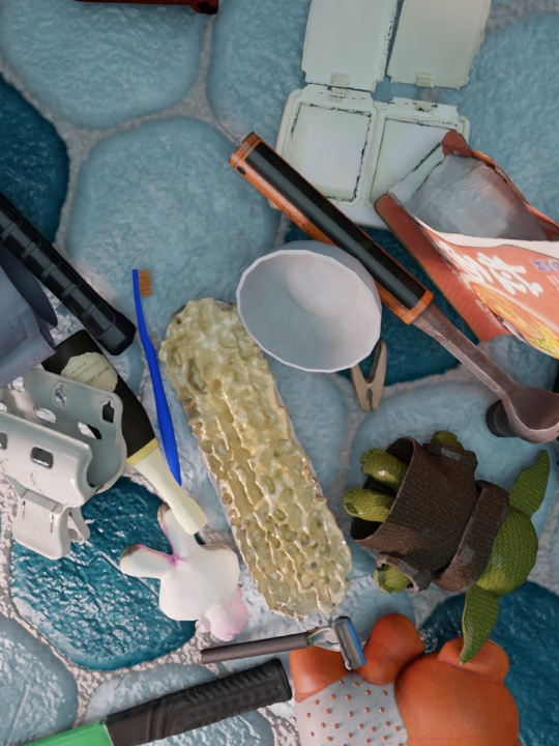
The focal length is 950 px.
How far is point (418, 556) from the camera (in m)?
0.701
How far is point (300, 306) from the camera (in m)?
0.668
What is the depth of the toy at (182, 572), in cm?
78.0
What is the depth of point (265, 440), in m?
0.726
